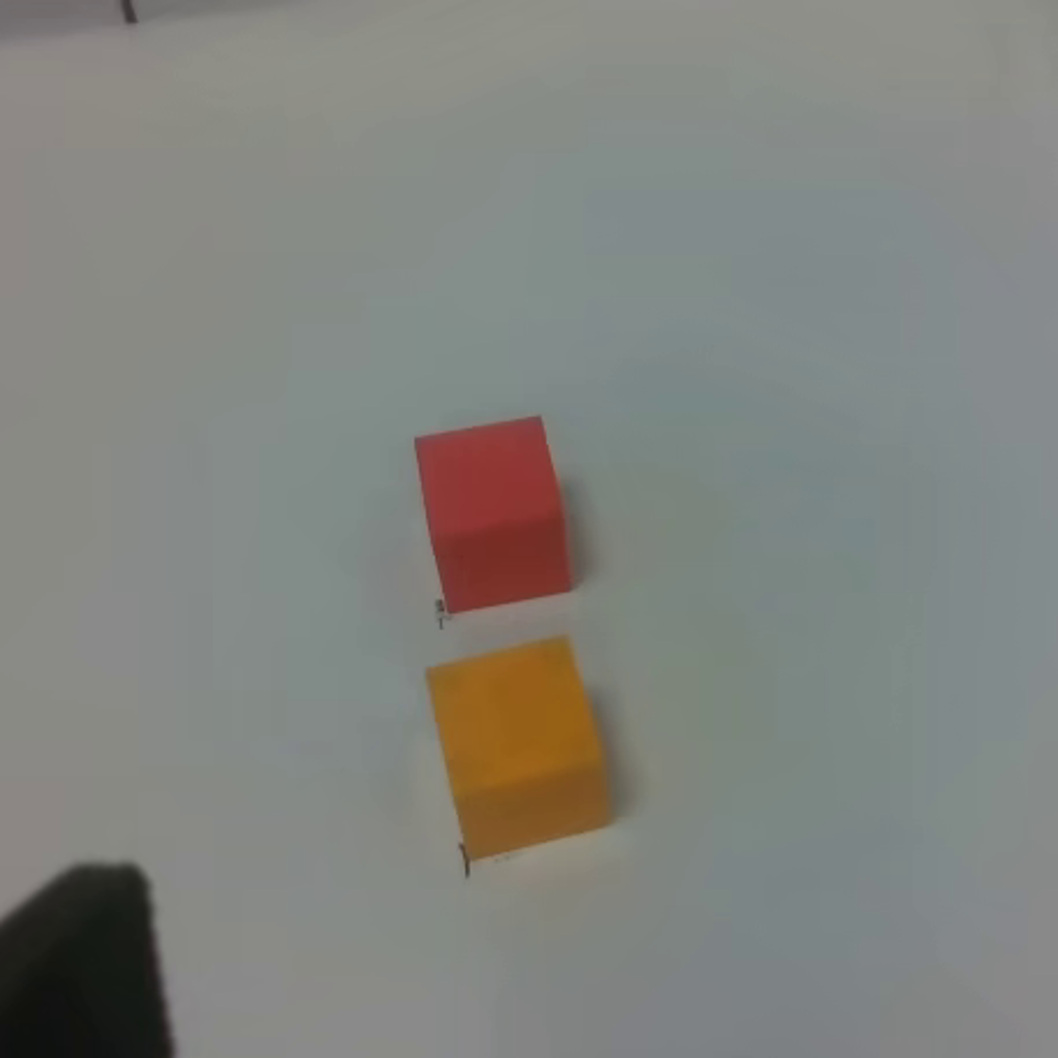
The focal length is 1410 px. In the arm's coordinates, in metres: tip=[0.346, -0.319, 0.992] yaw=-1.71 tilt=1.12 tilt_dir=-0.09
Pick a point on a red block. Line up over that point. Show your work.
Red block: pixel (487, 480)
Spot straight below the gripper: below the image
Offset right in the image ~ -0.042 m
Offset up in the image ~ 0.242 m
Image right, in the arm's axes = (cos(yaw), sin(yaw)) = (cos(-1.71), sin(-1.71)) = (-0.139, -0.990)
Image up, in the arm's axes = (-sin(yaw), cos(yaw)) = (0.990, -0.139)
Move = offset right * image right + offset up * image up = -0.042 * (-0.139, -0.990) + 0.242 * (0.990, -0.139) = (0.245, 0.008) m
Goal = tip + move = (0.346, -0.319) + (0.245, 0.008) = (0.591, -0.311) m
Length of the move = sqrt(0.245**2 + 0.008**2) = 0.245 m
Lined up already (within 0.02 m)? 0.245 >= 0.02, so no
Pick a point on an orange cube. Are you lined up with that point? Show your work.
Orange cube: pixel (519, 739)
Spot straight below the gripper: below the image
Offset right in the image ~ -0.032 m
Offset up in the image ~ 0.154 m
Image right, in the arm's axes = (cos(yaw), sin(yaw)) = (cos(-1.71), sin(-1.71)) = (-0.139, -0.990)
Image up, in the arm's axes = (-sin(yaw), cos(yaw)) = (0.990, -0.139)
Move = offset right * image right + offset up * image up = -0.032 * (-0.139, -0.990) + 0.154 * (0.990, -0.139) = (0.157, 0.010) m
Goal = tip + move = (0.346, -0.319) + (0.157, 0.010) = (0.503, -0.309) m
Length of the move = sqrt(0.157**2 + 0.010**2) = 0.157 m
Lined up (within 0.02 m)? 0.157 >= 0.02, so no
